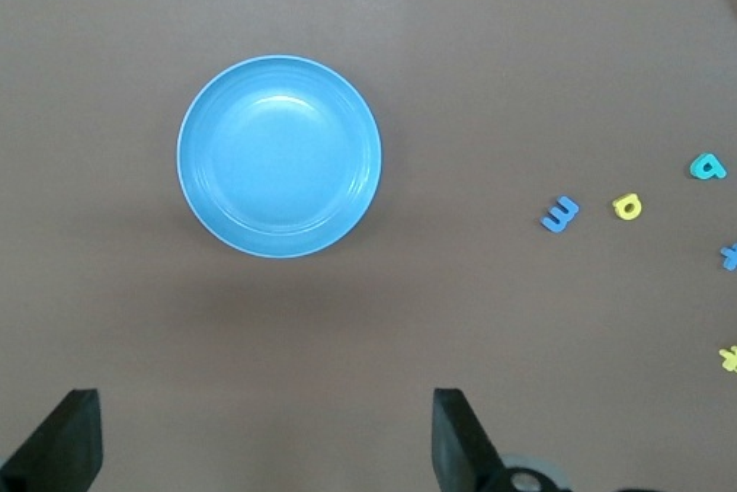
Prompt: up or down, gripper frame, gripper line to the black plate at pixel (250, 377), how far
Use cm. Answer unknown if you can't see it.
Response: unknown

Prompt: Point to a blue plate, then give the depth in cm. Answer unknown if you can't see it.
Response: (278, 156), 56.4 cm

